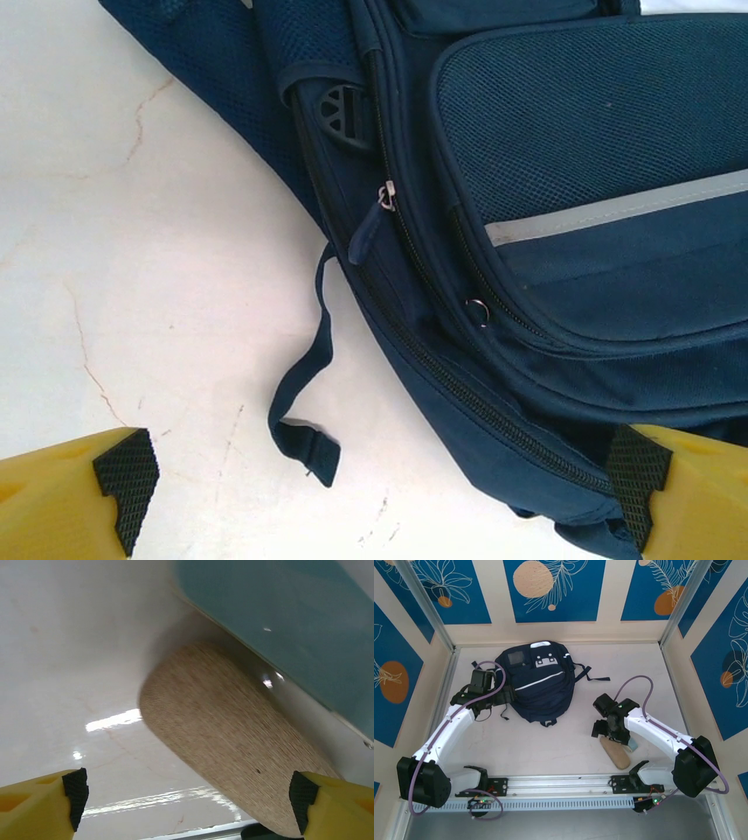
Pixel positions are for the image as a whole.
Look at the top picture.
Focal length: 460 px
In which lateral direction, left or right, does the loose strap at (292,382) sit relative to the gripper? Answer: left
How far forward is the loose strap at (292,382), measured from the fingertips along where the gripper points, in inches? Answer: approx. 4.7 inches
